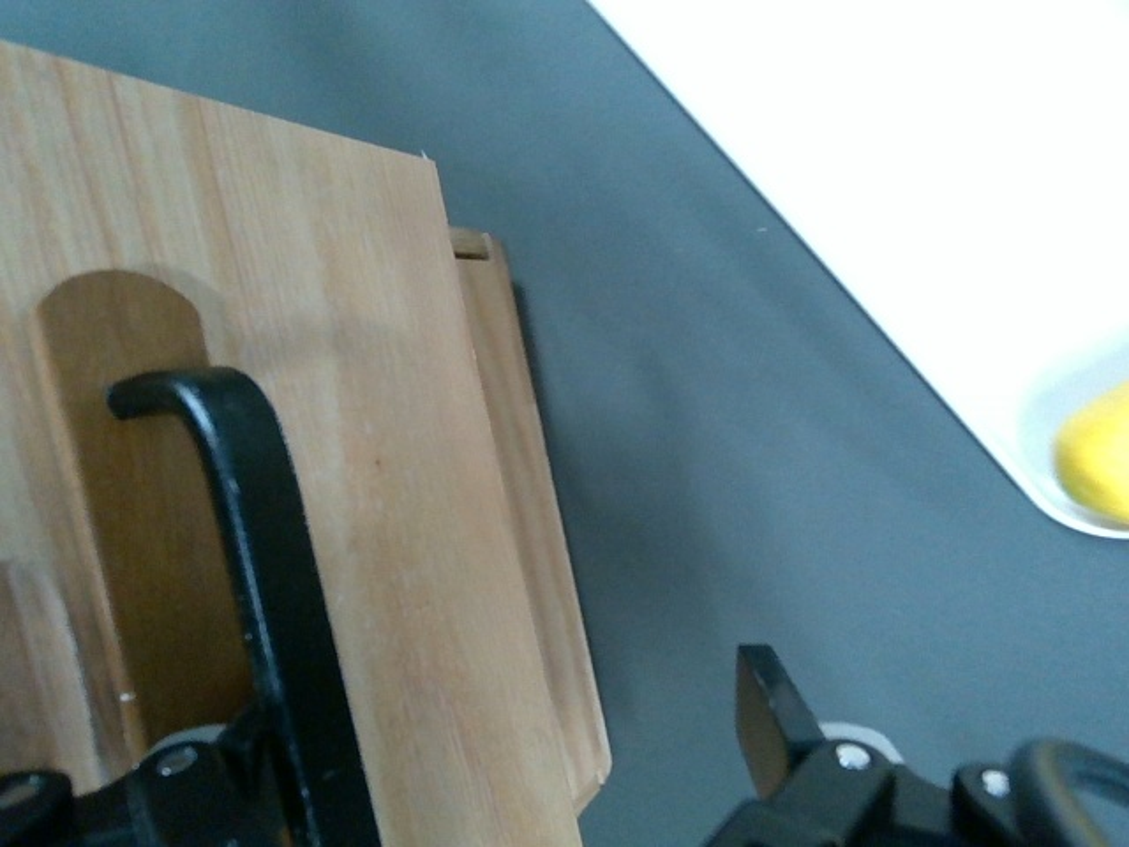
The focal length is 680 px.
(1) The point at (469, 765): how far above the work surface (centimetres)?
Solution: ~21.2 cm.
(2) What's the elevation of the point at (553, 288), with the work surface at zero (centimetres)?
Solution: ~0.0 cm.
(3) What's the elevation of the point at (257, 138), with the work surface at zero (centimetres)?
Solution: ~22.5 cm.
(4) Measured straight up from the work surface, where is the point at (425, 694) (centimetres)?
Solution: ~21.9 cm.
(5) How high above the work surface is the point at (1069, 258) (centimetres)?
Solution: ~0.0 cm.
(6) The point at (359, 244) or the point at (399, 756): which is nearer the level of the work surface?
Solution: The point at (359, 244).
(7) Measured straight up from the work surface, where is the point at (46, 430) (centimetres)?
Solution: ~28.3 cm.
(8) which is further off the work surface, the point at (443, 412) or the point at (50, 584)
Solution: The point at (50, 584).
